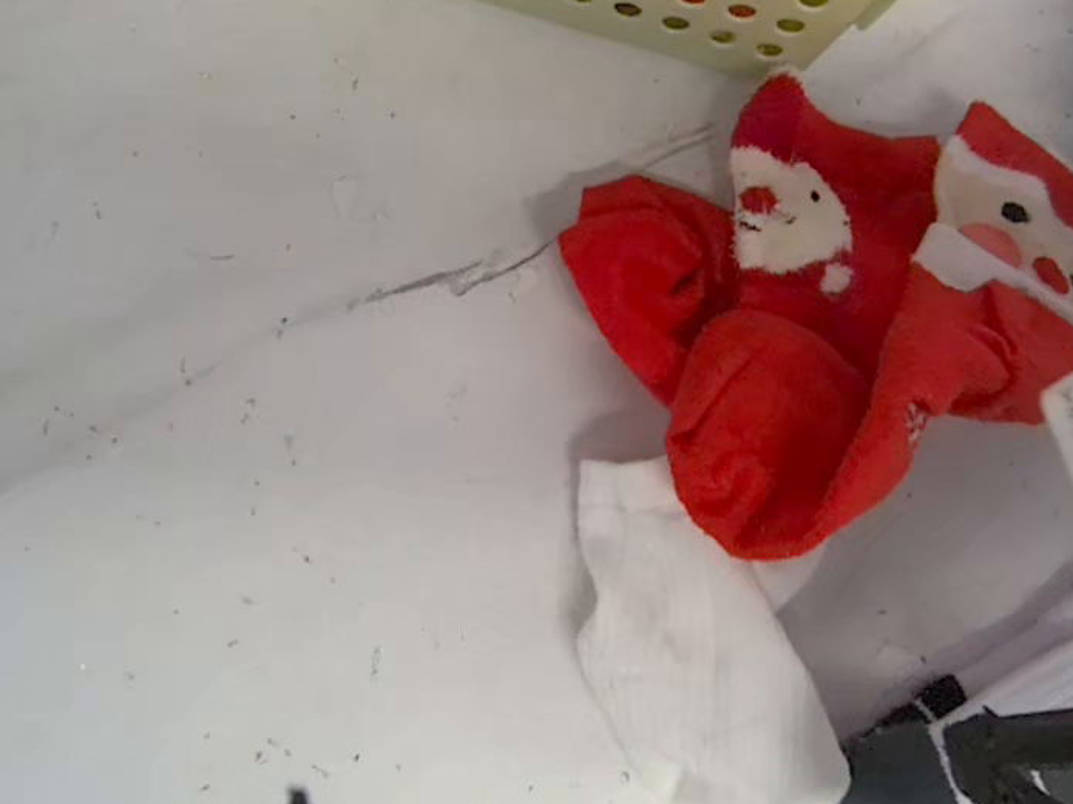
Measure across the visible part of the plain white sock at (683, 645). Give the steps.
Real size ≈ 5.5 cm
Endpoints: (578, 660), (785, 632)
Size in pixels = √((785 − 578)² + (660 − 632)²) = 209 px
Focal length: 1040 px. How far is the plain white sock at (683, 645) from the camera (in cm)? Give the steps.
Depth = focal length × real size / size in pixels = 1040 × 5.5 / 209 = 27.4 cm
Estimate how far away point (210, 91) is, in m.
0.29
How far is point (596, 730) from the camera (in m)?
0.27
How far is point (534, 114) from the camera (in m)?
0.31
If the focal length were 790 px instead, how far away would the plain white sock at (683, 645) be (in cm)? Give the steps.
Depth = focal length × real size / size in pixels = 790 × 5.5 / 209 = 20.8 cm
